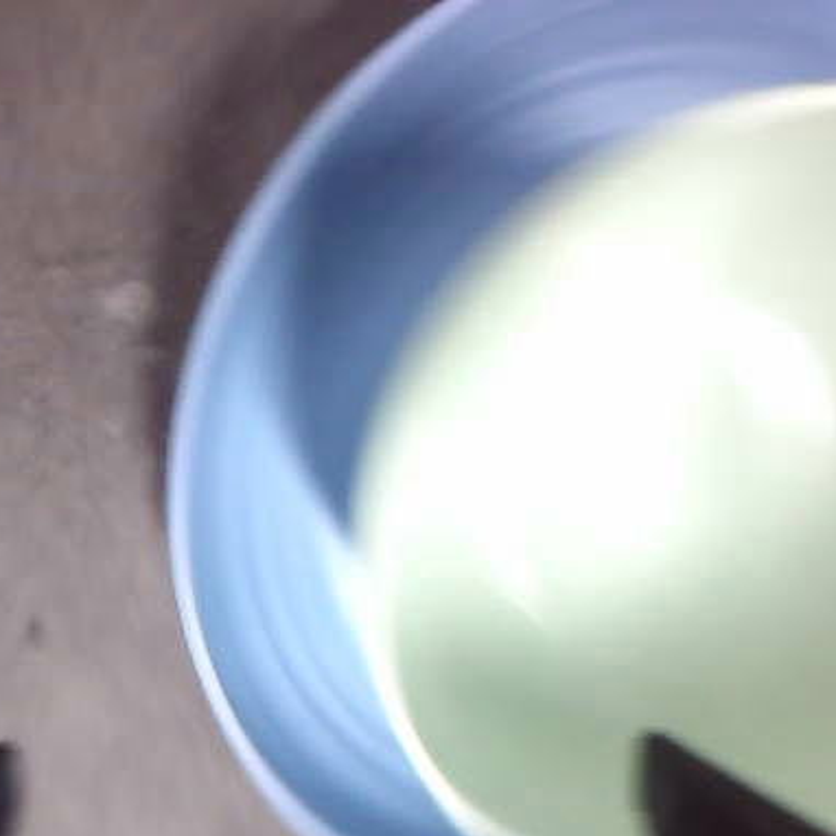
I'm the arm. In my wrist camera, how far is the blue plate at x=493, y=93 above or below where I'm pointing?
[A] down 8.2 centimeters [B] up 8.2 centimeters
B
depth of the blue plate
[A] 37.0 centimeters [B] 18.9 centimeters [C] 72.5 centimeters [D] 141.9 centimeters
B
